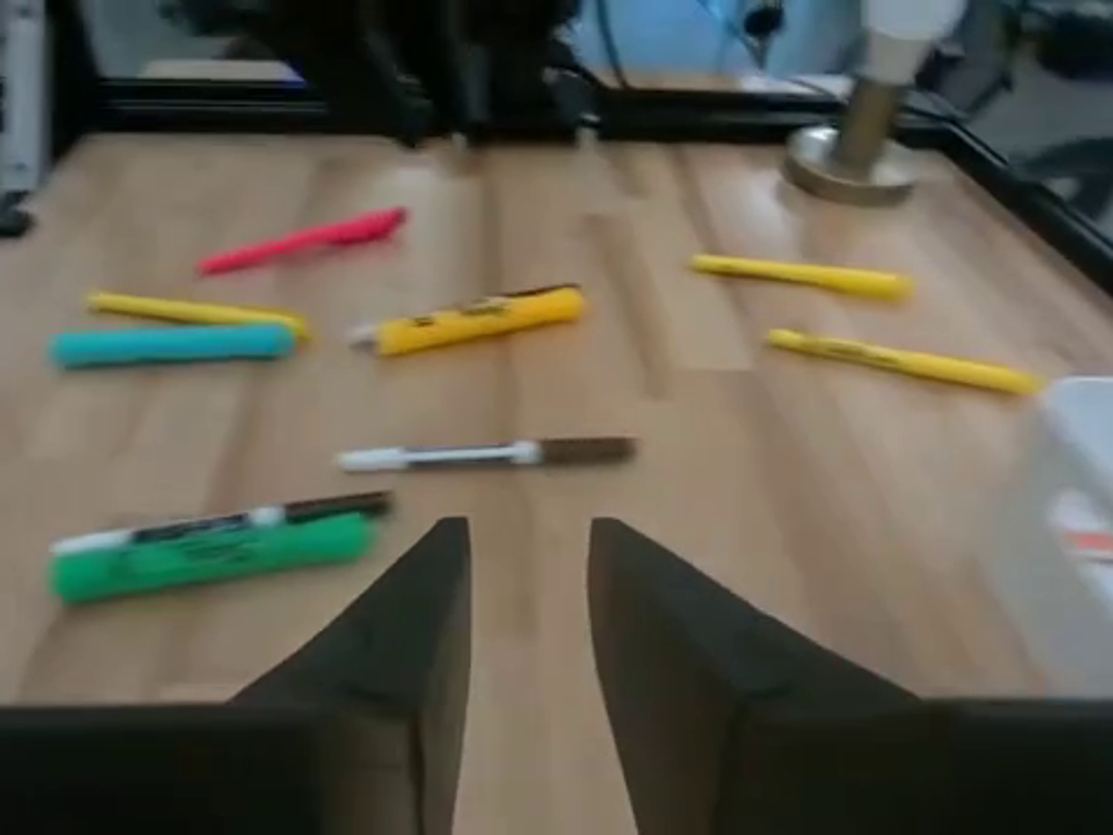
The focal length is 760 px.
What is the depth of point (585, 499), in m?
0.332
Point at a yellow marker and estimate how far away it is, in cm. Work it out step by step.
Position in the image: (513, 311)
Edges: (356, 343), (583, 298)
Span in pixels = √((583 − 356)² + (343 − 298)²) = 231 px
Real span ≈ 13.0 cm
Distance = focal length × real span ÷ span in pixels = 760 × 13.0 ÷ 231 = 42.8 cm
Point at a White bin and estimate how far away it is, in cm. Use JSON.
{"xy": [1097, 560], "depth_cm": 24.8}
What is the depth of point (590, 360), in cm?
40.6
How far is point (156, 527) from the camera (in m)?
0.297
